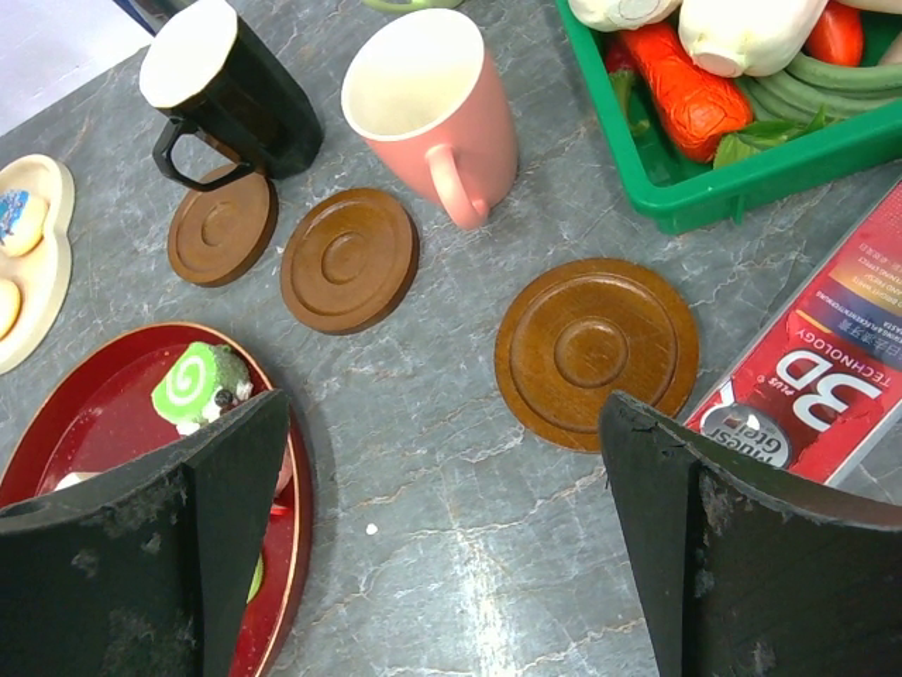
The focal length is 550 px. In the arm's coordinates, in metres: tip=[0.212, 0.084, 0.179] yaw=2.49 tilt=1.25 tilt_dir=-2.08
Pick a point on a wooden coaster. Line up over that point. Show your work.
Wooden coaster: at (596, 327)
Where the gripper would land: (571, 468)
Gap right in the picture ≈ 0.021 m
Gap up in the picture ≈ 0.074 m
Picture right, in the arm's axes = (cos(yaw), sin(yaw)) = (cos(2.49), sin(2.49)) = (-0.795, 0.606)
Picture up, in the arm's axes = (-sin(yaw), cos(yaw)) = (-0.606, -0.795)
Move = gap right × picture right + gap up × picture up = 0.021 × (-0.795, 0.606) + 0.074 × (-0.606, -0.795) = (-0.062, -0.046) m
Target = tip + move = (0.212, 0.084) + (-0.062, -0.046) = (0.150, 0.038) m
Distance to move = √((-0.062)² + (-0.046)²) = 0.077 m
Lined up to begin with (within 0.02 m)? 0.077 ≥ 0.02, so no
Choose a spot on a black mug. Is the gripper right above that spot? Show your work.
Black mug: at (212, 76)
Where the gripper would land: (571, 468)
Gap right in the picture ≈ -0.179 m
Gap up in the picture ≈ 0.237 m
Picture right, in the arm's axes = (cos(yaw), sin(yaw)) = (cos(2.49), sin(2.49)) = (-0.795, 0.606)
Picture up, in the arm's axes = (-sin(yaw), cos(yaw)) = (-0.606, -0.795)
Move = gap right × picture right + gap up × picture up = -0.179 × (-0.795, 0.606) + 0.237 × (-0.606, -0.795) = (-0.001, -0.297) m
Target = tip + move = (0.212, 0.084) + (-0.001, -0.297) = (0.211, -0.213) m
Distance to move = √((-0.001)² + (-0.297)²) = 0.297 m
Lined up (within 0.02 m)? 0.297 ≥ 0.02, so no
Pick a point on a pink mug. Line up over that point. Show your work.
Pink mug: at (424, 98)
Where the gripper would land: (571, 468)
Gap right in the picture ≈ -0.056 m
Gap up in the picture ≈ 0.213 m
Picture right, in the arm's axes = (cos(yaw), sin(yaw)) = (cos(2.49), sin(2.49)) = (-0.795, 0.606)
Picture up, in the arm's axes = (-sin(yaw), cos(yaw)) = (-0.606, -0.795)
Move = gap right × picture right + gap up × picture up = -0.056 × (-0.795, 0.606) + 0.213 × (-0.606, -0.795) = (-0.085, -0.203) m
Target = tip + move = (0.212, 0.084) + (-0.085, -0.203) = (0.127, -0.119) m
Distance to move = √((-0.085)² + (-0.203)²) = 0.220 m
Lined up to begin with (within 0.02 m)? 0.220 ≥ 0.02, so no
